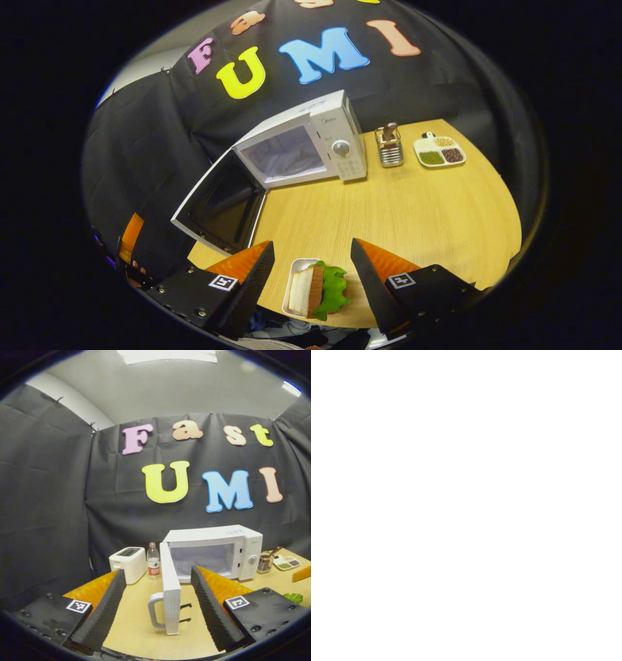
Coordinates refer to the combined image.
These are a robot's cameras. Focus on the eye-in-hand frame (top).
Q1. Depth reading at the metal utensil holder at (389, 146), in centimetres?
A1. It's about 38.7 cm away.

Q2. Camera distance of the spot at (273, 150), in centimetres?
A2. Looks like 53.9 cm.

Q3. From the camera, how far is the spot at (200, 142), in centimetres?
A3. 88.9 cm or so.

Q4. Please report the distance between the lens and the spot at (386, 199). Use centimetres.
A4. Close to 34.9 cm.

